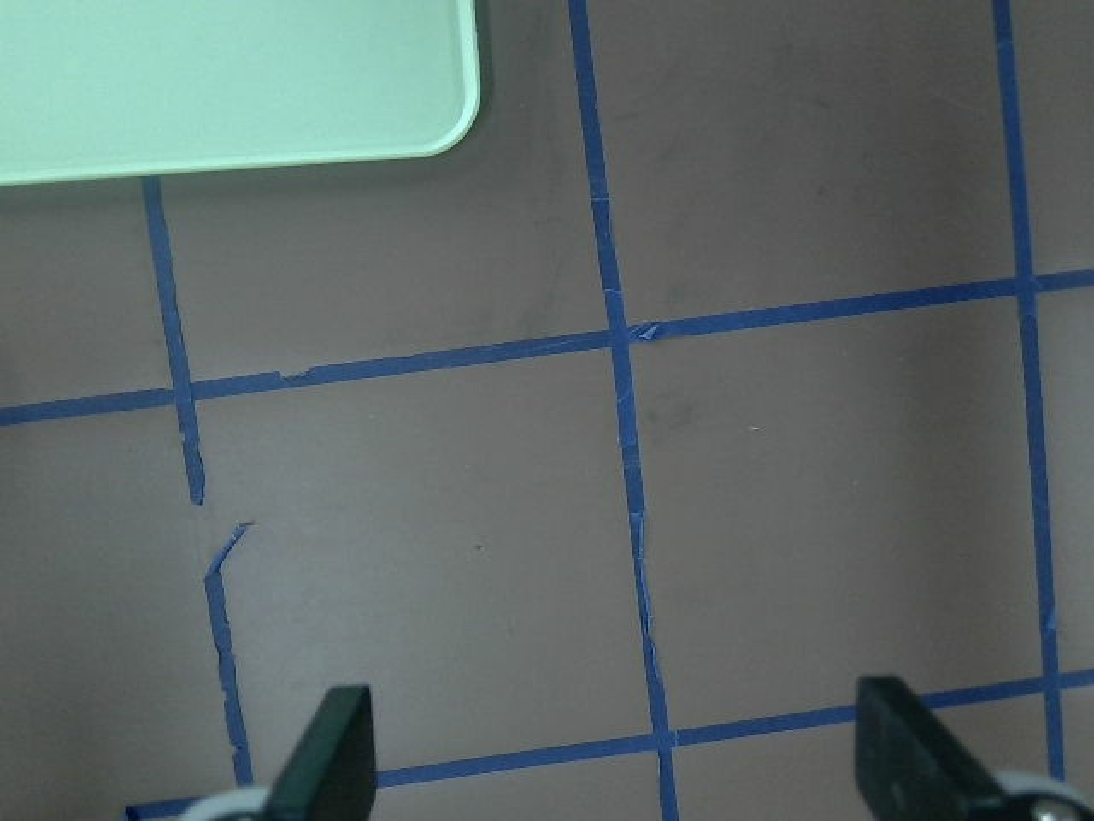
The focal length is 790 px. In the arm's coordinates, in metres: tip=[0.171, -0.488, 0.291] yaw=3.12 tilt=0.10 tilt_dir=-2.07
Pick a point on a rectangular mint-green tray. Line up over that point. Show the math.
Rectangular mint-green tray: pixel (115, 86)
Going straight down, the gripper lands at: (553, 505)
Gap right in the image ≈ -0.229 m
Gap up in the image ≈ 0.234 m
Image right, in the arm's axes = (cos(yaw), sin(yaw)) = (cos(3.12), sin(3.12)) = (-1.000, 0.022)
Image up, in the arm's axes = (-sin(yaw), cos(yaw)) = (-0.022, -1.000)
Move = gap right · image right + gap up · image up = -0.229 · (-1.000, 0.022) + 0.234 · (-0.022, -1.000) = (0.224, -0.239) m
Target = tip + move = (0.171, -0.488) + (0.224, -0.239) = (0.395, -0.727) m
Distance to move = √(0.224² + (-0.239)²) = 0.328 m
Lined up already (within 0.02 m)? 0.328 ≥ 0.02, so no
